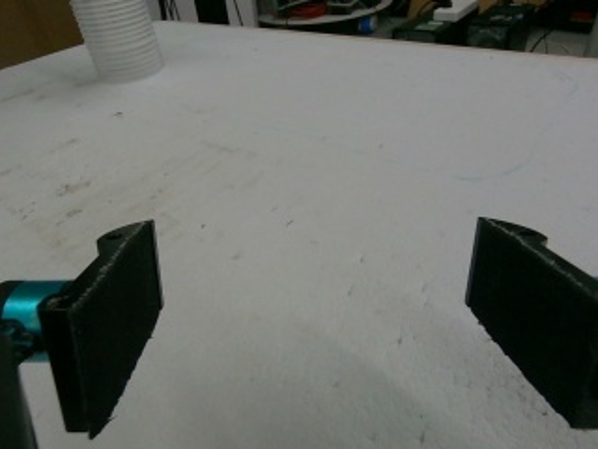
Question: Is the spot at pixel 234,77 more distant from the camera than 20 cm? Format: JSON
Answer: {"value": true}

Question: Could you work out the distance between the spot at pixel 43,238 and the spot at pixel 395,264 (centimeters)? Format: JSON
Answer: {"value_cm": 18.0}

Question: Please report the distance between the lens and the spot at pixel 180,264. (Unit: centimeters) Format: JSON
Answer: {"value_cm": 18.4}

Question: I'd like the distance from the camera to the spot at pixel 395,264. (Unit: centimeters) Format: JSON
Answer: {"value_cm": 17.4}

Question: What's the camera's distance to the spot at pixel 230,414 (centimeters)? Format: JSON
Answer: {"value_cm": 12.8}

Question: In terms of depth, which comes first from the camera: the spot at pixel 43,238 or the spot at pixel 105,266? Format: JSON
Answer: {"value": "spot at pixel 105,266"}

